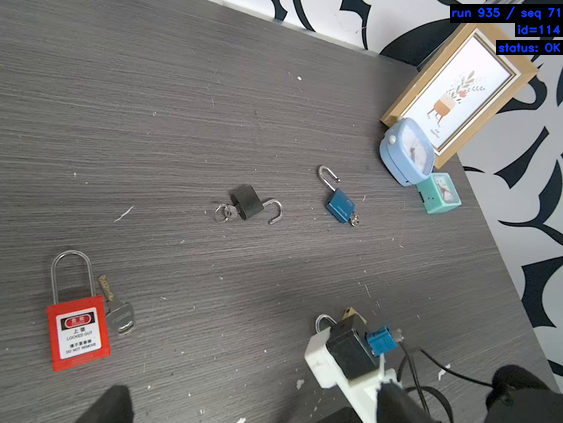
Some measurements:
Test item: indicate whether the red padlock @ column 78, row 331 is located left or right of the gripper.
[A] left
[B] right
A
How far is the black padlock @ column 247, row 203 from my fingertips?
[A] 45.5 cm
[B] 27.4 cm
B
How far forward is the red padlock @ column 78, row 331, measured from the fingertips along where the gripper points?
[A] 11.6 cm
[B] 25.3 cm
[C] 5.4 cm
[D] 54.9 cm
A
